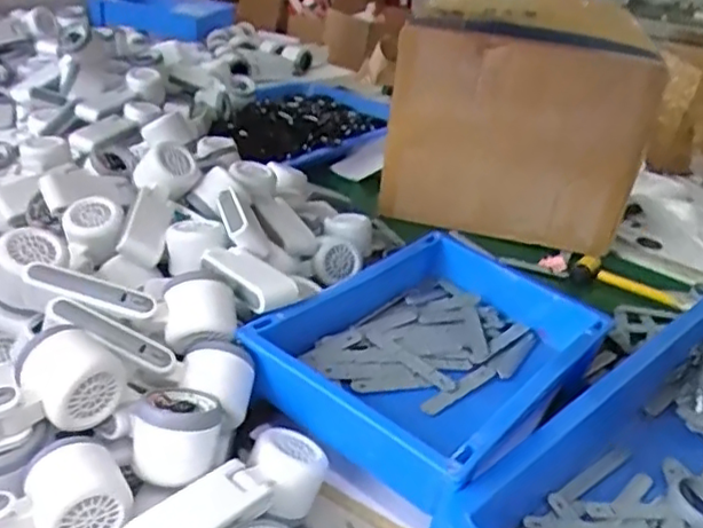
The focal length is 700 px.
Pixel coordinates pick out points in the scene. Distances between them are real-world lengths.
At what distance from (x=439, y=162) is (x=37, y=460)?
2.273 feet

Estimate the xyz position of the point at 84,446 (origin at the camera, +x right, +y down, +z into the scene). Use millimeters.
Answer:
(-179, 122, 468)

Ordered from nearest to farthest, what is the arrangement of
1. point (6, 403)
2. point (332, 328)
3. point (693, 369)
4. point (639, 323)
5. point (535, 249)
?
1. point (6, 403)
2. point (332, 328)
3. point (693, 369)
4. point (639, 323)
5. point (535, 249)

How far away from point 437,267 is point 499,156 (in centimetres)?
28.3

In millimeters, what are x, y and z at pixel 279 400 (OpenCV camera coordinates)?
(-61, 116, 598)

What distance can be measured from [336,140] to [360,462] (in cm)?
76.6

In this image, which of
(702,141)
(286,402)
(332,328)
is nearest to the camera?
(286,402)

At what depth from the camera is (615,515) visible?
0.57m

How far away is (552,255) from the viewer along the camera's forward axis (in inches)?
39.61

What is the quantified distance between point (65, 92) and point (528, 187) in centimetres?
78.2

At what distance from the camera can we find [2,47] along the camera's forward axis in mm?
1488

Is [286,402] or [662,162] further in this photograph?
[662,162]

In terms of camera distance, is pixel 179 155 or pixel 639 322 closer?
pixel 179 155

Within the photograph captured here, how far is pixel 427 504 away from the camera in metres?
0.53

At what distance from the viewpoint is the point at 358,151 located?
1.25 m

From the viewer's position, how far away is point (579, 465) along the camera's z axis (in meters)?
0.62

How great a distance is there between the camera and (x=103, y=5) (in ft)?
5.50

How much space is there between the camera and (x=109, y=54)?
1.27 metres

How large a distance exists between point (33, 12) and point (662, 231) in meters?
1.36

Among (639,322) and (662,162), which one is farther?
(662,162)

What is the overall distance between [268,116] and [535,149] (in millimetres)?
487

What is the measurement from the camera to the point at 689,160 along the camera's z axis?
2.27 meters

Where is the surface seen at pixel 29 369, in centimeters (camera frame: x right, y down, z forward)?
(-22.3, 7.3, 48.3)
